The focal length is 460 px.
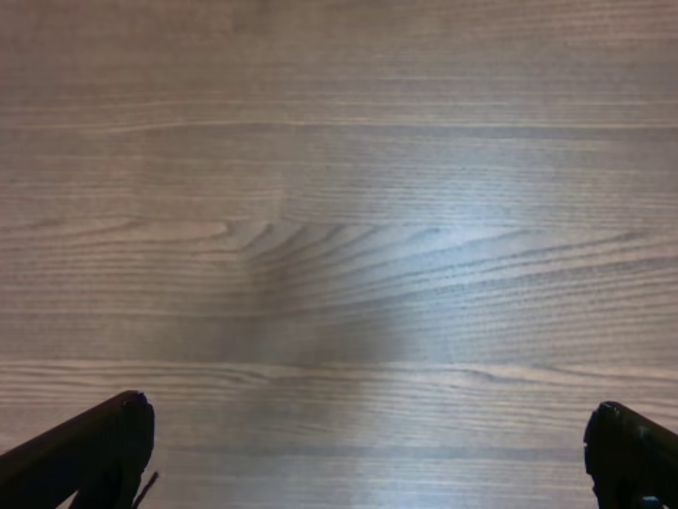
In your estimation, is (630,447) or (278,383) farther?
(278,383)

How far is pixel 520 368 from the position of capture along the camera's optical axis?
1.287ft

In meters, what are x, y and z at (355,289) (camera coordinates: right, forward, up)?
(0.015, 0.404, -0.030)

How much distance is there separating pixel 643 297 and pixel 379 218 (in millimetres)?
247

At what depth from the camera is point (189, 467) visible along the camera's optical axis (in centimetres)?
40.5

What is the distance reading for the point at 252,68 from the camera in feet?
1.376

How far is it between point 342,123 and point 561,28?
220mm

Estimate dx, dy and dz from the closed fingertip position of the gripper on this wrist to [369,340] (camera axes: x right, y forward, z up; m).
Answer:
(0.021, 0.306, -0.041)

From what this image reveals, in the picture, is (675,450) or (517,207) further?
(517,207)

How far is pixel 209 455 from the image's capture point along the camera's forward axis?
40.5 centimetres

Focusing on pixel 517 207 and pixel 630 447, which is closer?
pixel 630 447

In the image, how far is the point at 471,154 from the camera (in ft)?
1.326

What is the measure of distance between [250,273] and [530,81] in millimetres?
305

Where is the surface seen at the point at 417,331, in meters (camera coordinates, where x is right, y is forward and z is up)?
(0.069, 0.399, -0.067)

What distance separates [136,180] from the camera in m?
0.420

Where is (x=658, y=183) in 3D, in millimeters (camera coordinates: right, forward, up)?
(290, 393, 65)

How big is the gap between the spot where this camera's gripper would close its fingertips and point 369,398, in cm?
31.8

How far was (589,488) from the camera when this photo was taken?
0.385m

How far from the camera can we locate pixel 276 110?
41.6 centimetres

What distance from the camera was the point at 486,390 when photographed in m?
0.393

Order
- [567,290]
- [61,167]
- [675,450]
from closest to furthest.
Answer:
1. [675,450]
2. [567,290]
3. [61,167]

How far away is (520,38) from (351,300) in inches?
11.16

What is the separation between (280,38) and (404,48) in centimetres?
11.3

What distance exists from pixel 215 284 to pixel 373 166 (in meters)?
0.174

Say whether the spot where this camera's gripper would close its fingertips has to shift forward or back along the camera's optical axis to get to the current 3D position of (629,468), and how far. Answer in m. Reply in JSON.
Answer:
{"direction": "back", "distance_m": 0.019}

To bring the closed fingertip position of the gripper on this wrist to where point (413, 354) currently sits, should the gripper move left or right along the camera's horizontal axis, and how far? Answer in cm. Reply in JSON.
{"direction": "right", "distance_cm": 5.9}

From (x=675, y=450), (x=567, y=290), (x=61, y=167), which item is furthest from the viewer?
(x=61, y=167)
